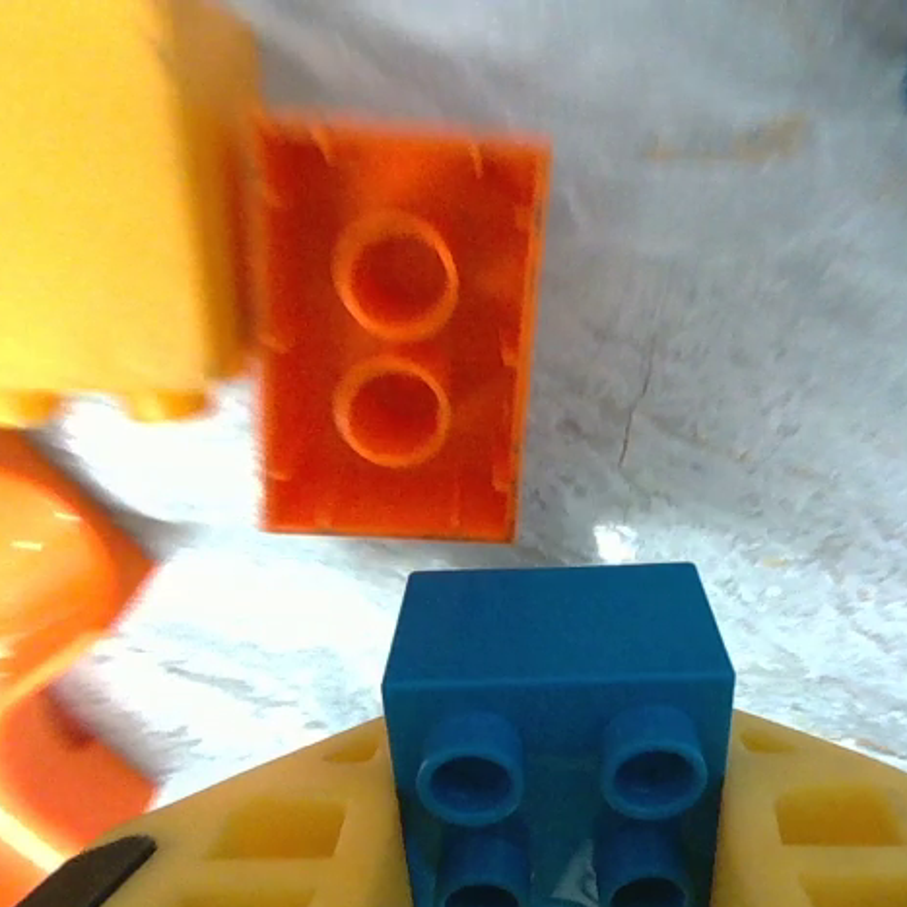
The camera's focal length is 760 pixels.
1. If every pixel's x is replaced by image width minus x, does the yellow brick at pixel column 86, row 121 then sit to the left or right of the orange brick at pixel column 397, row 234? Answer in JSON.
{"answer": "right"}
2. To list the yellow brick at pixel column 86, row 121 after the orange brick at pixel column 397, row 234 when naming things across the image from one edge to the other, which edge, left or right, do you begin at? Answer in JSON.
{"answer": "right"}
